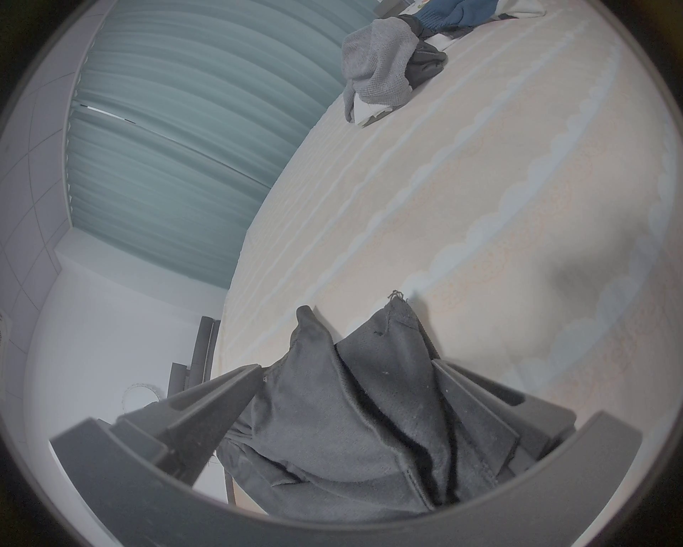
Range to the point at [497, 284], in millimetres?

78 millimetres.

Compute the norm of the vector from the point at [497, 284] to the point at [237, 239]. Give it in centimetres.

215.2 centimetres.

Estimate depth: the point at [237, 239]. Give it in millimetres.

1822 millimetres.

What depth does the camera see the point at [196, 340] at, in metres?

1.721 metres.

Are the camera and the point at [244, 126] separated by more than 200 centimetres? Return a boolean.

False

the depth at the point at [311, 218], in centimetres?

30.2 centimetres.

